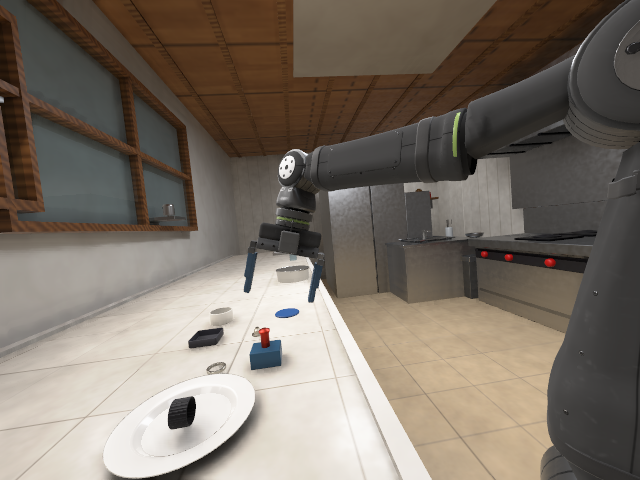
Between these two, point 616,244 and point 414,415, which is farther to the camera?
point 414,415

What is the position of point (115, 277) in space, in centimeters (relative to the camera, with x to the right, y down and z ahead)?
(-154.7, 28.4, 187.0)

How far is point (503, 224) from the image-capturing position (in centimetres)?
466.0

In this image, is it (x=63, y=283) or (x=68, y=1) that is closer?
(x=63, y=283)

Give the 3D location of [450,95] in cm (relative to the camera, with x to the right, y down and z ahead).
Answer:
(208.7, -231.1, 395.2)

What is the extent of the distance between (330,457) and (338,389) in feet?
0.58

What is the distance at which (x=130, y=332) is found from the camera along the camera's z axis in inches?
43.96

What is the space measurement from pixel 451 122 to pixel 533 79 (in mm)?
70

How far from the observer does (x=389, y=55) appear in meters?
2.79

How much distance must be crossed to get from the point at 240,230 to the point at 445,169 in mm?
6232

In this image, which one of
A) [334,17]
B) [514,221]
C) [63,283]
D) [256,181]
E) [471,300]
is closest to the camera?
[63,283]

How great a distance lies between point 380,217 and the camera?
181.25 inches

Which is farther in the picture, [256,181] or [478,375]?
[256,181]

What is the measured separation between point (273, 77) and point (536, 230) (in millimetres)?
4283

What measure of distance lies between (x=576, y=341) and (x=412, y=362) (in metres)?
2.44

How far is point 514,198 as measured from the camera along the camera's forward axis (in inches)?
159.66

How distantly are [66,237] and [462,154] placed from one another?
6.873 ft

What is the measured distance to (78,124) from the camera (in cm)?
152.2

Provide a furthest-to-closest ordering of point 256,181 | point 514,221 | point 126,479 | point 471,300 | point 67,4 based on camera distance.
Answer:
point 256,181 → point 514,221 → point 471,300 → point 67,4 → point 126,479

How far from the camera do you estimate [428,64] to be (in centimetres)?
301.7

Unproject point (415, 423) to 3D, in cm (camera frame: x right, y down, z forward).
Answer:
(62.9, 121.0, 162.9)

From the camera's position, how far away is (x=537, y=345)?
2415 millimetres

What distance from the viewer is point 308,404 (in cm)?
55.5
